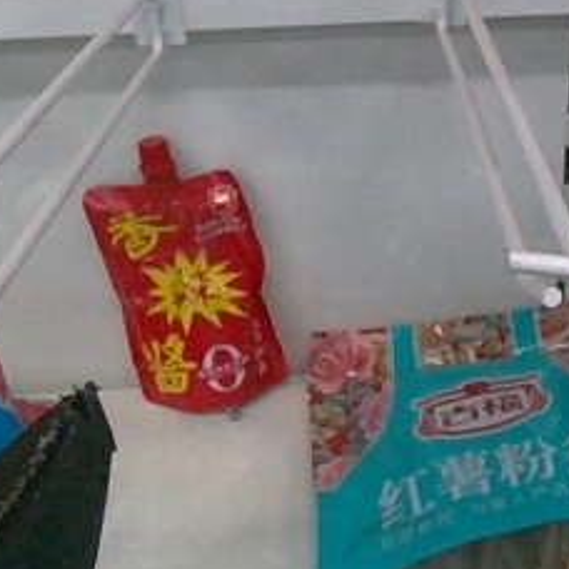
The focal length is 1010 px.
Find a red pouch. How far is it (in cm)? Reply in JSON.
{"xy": [178, 240], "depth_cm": 59.2}
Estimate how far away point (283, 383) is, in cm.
65.3
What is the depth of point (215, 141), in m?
0.57
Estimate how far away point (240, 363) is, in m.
0.62
